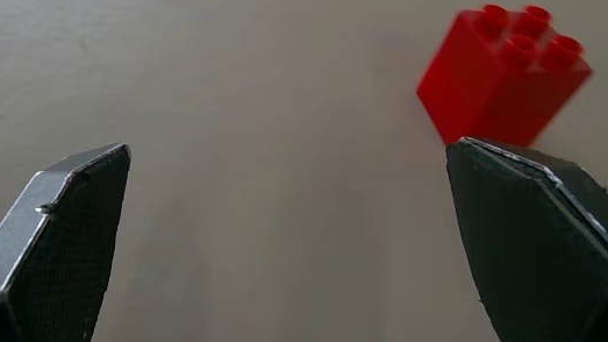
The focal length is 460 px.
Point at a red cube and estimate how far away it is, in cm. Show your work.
Pixel: (505, 75)
Opposite edges: (442, 139), (550, 14)
Span in the image = √((550 − 442)² + (139 − 14)²) = 165 px
Physical span ≈ 5.4 cm
Distance = focal length × physical span ÷ span in the image = 460 × 5.4 ÷ 165 = 15.1 cm
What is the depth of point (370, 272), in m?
0.118
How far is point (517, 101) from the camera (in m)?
0.145
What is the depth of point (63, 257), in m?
0.069
